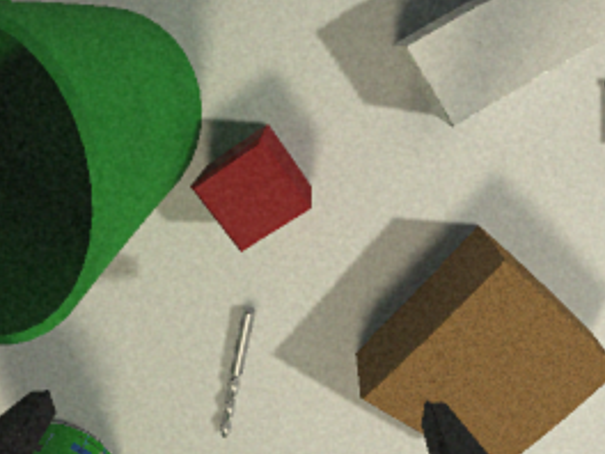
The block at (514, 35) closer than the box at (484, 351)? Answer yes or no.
yes
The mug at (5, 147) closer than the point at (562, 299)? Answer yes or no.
yes
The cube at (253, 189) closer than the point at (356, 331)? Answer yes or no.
yes
